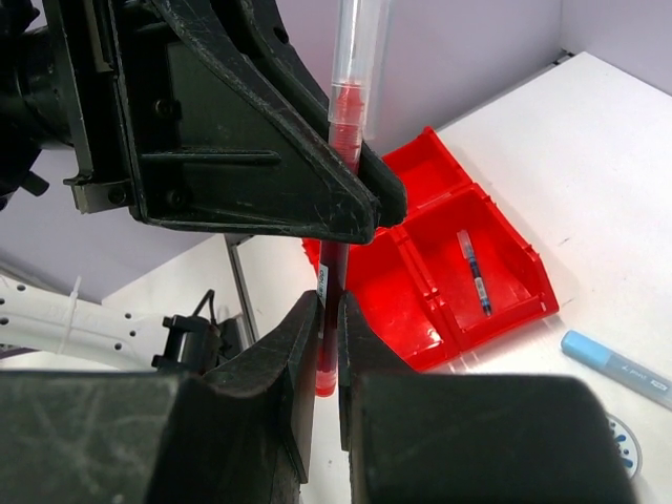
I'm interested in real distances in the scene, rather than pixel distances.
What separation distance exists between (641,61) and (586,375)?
48.8cm

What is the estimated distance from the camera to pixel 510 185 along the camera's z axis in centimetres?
60.5

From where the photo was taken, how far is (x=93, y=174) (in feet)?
0.45

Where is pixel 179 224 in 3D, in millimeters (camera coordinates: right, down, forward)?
(-56, -8, 138)

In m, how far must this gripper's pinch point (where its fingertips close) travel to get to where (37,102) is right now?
0.14

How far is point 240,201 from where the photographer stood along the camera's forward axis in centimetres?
13.5

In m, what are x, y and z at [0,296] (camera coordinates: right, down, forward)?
(-0.320, 0.044, 0.379)

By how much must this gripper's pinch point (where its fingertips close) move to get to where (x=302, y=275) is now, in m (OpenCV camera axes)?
(-0.061, 0.023, 0.499)

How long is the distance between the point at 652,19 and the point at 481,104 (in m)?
0.26

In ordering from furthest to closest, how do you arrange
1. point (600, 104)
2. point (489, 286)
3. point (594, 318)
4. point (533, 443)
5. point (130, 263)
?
point (130, 263) → point (600, 104) → point (489, 286) → point (594, 318) → point (533, 443)

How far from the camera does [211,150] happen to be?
135mm

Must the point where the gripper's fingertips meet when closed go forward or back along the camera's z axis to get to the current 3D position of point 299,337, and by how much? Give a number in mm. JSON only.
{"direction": "back", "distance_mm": 45}

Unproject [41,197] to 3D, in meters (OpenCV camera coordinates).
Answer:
(-0.453, -0.076, 0.607)

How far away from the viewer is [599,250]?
0.50m

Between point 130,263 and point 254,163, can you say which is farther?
point 130,263

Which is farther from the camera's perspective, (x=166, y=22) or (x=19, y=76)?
(x=19, y=76)

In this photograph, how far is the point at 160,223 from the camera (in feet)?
0.46

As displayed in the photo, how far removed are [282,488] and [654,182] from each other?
2.031 ft

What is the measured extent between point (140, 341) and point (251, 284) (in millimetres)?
251

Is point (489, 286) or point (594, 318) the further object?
point (489, 286)

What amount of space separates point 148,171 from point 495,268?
0.48 meters

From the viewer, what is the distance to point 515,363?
1.531 ft

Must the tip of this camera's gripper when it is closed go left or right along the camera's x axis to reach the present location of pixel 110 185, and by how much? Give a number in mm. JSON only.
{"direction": "left", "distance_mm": 74}

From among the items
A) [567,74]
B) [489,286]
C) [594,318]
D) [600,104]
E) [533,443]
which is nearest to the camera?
[533,443]

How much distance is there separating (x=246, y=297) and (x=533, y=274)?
427mm

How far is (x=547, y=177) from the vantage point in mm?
589

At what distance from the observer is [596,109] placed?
624mm
